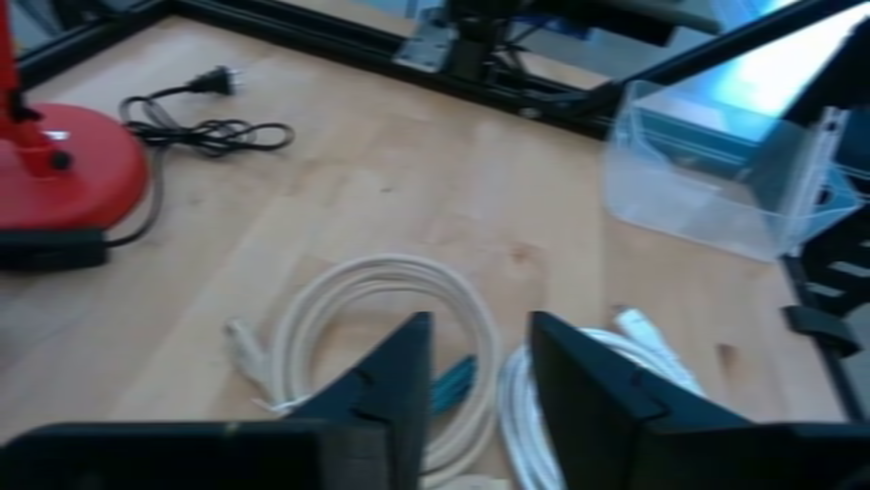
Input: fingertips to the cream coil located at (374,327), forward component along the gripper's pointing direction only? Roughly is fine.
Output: About 17cm.
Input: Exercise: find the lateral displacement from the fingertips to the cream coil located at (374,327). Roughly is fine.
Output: Left: 5cm.
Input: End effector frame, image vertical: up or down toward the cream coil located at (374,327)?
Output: Down.
